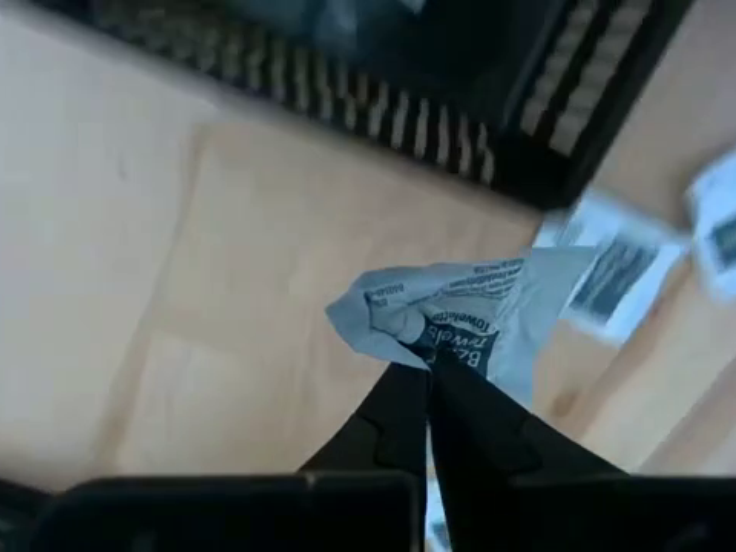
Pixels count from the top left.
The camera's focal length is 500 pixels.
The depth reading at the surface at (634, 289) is 8 in.
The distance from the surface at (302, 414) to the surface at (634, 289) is 6 in.
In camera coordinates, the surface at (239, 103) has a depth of 7 in.
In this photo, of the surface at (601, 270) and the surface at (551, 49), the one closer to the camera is the surface at (551, 49).
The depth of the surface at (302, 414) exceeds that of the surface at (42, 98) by 2 in.
